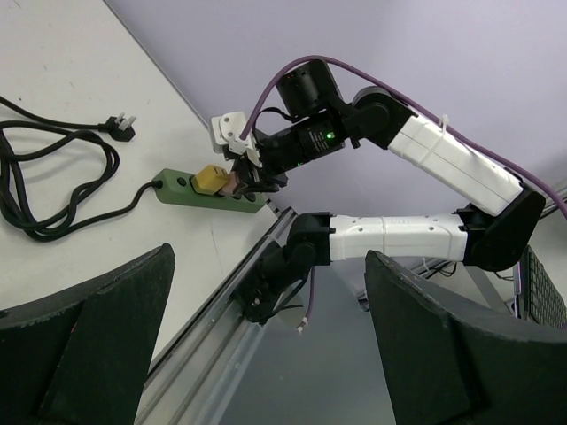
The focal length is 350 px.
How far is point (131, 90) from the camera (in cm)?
62.6
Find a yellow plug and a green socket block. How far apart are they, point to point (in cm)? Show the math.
Yellow plug: at (211, 177), depth ≈ 53.1 cm
Green socket block: at (178, 192), depth ≈ 51.7 cm
Gap across the image ≈ 5.2 cm
Depth gap = 53.1 - 51.7 = 1.4 cm
Straight-line distance = √(gap across the image² + depth gap²) = √(5.2² + 1.4²) = 5.4 cm
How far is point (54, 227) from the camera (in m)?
0.354
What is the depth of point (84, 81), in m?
0.538
